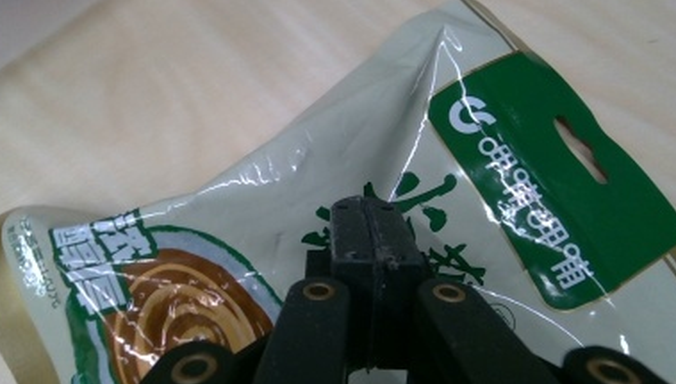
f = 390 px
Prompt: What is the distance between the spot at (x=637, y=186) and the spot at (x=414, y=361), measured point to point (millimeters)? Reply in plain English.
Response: 99mm

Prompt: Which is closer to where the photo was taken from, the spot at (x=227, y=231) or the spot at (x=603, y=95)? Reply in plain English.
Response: The spot at (x=227, y=231) is in front.

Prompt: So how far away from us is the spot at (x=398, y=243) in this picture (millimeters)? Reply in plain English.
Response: Roughly 79mm from the viewpoint.

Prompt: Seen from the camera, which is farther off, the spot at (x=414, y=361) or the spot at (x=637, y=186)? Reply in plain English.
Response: The spot at (x=637, y=186) is farther.

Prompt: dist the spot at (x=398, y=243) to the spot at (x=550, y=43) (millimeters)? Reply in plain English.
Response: Straight line: 107mm.

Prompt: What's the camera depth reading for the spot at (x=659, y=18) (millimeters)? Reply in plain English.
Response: The camera is 143mm from the spot at (x=659, y=18).

